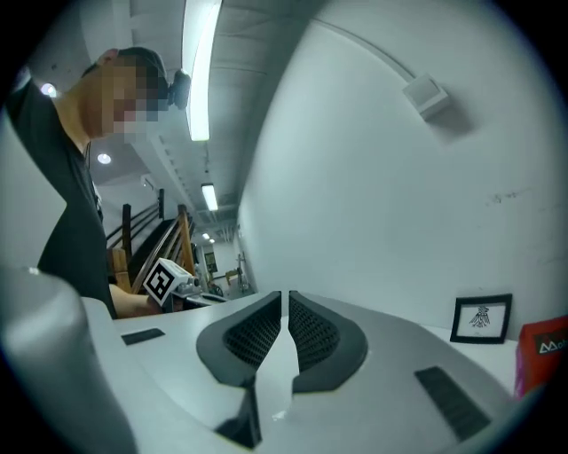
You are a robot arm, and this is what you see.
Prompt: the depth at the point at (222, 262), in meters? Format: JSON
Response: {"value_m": 4.169}

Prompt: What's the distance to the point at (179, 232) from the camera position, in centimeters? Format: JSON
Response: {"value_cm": 220.5}

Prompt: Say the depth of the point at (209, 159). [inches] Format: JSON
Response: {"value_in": 71.0}

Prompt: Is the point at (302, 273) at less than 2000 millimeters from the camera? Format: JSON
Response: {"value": true}

